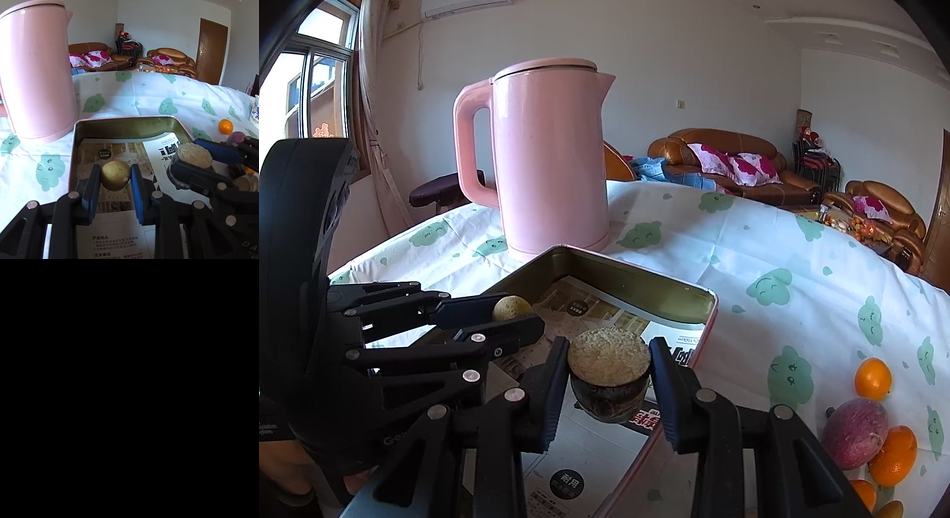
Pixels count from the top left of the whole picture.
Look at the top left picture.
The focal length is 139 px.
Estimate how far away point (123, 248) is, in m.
0.098
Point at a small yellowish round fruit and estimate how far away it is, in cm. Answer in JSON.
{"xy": [115, 175], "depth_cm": 10.4}
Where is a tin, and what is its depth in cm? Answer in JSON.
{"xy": [125, 123], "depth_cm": 20.0}
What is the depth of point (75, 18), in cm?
217.0
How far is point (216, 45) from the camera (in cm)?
258.2
